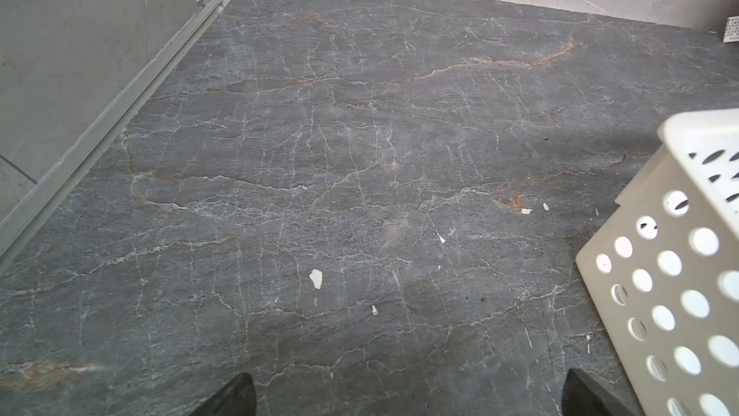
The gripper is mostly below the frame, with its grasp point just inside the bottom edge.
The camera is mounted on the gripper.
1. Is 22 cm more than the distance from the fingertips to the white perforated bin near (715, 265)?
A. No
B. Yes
B. Yes
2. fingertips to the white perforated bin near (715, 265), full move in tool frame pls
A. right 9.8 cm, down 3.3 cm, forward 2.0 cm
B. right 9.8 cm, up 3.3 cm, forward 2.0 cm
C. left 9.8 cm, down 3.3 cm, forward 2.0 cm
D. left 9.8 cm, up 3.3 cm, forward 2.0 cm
B. right 9.8 cm, up 3.3 cm, forward 2.0 cm
